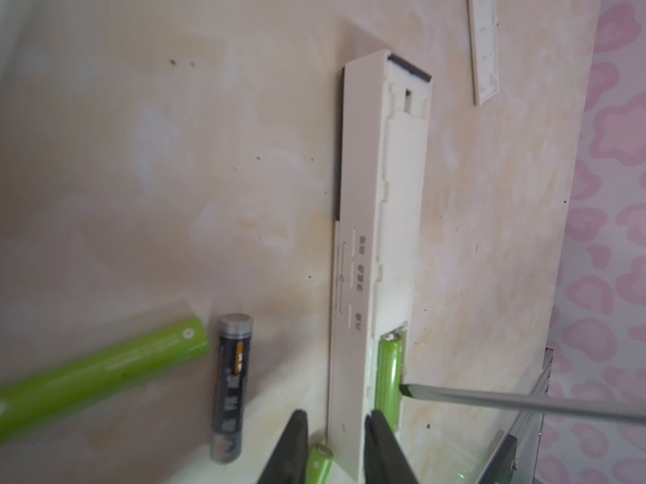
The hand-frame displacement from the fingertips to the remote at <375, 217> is 1.5 cm to the right, 5.5 cm up and 3.5 cm forward.
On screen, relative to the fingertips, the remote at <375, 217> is higher.
